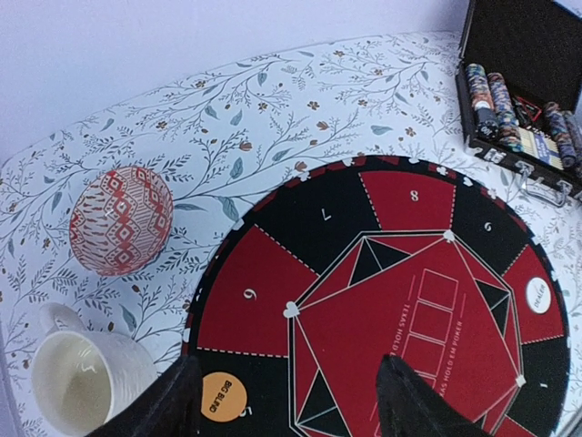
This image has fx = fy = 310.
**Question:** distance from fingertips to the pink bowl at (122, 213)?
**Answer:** 29.4 centimetres.

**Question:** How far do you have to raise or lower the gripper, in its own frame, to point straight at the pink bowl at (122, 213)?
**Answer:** 4.7 centimetres down.

